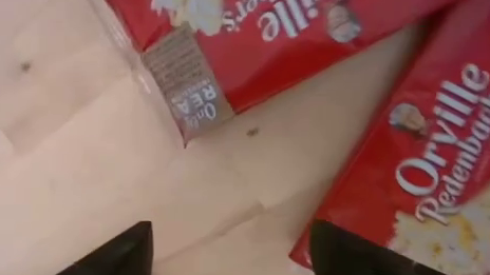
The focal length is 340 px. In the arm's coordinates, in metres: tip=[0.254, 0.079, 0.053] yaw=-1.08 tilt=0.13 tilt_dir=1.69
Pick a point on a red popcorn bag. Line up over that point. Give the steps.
Red popcorn bag: at (433, 194)
Where the gripper would land: (239, 180)
Offset right in the picture ≈ 0.082 m
Offset up in the picture ≈ 0.001 m
Picture right, in the arm's axes = (cos(yaw), sin(yaw)) = (cos(-1.08), sin(-1.08)) = (0.471, -0.882)
Picture up, in the arm's axes = (-sin(yaw), cos(yaw)) = (0.882, 0.471)
Move = offset right × picture right + offset up × picture up = 0.082 × (0.471, -0.882) + 0.001 × (0.882, 0.471) = (0.040, -0.072) m
Target = tip + move = (0.254, 0.079) + (0.040, -0.072) = (0.294, 0.007) m
Length of the move = √(0.040² + (-0.072)²) = 0.082 m
Already lined up (within 0.02 m)? 0.082 ≥ 0.02, so no
